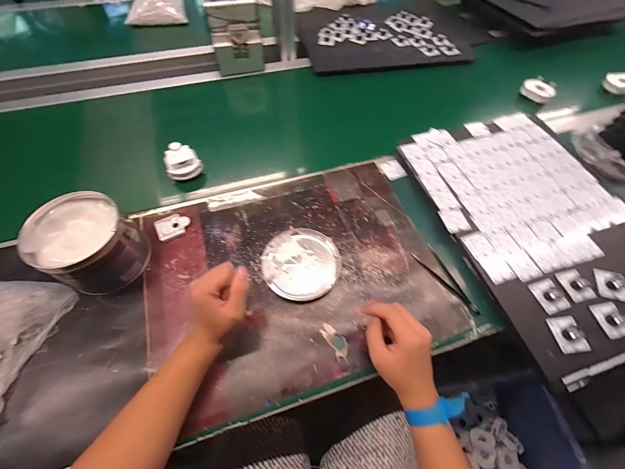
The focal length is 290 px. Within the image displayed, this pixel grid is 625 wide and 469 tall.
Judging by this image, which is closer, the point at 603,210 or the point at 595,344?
the point at 595,344

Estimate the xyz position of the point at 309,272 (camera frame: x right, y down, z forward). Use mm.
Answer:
(-5, 65, 492)

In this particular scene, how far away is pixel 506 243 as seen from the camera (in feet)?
1.65

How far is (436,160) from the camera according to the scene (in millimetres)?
597

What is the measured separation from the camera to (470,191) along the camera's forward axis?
1.821ft

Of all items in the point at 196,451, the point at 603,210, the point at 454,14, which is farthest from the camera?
the point at 454,14

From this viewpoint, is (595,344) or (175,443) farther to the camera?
(595,344)

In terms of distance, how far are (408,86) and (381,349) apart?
29.86 inches

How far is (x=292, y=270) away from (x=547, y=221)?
469 millimetres

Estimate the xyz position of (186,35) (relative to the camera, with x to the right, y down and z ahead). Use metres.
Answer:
(-0.423, -0.665, 0.973)

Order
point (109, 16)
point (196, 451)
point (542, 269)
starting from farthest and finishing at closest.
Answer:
point (109, 16) > point (196, 451) > point (542, 269)

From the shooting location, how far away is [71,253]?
1.466 feet

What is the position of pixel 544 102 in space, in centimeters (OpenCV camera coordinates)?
(60.4, -34.3, 75.6)

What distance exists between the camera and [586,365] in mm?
406

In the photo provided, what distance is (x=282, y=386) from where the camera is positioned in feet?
1.32

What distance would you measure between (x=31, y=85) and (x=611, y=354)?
55.24 inches

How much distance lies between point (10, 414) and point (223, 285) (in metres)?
0.35

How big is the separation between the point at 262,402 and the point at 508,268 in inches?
17.00

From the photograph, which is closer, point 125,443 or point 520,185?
point 125,443

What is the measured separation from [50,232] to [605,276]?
2.850ft

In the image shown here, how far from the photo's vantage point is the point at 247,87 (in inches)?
33.73

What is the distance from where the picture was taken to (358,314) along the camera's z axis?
1.504 feet

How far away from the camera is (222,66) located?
769 mm
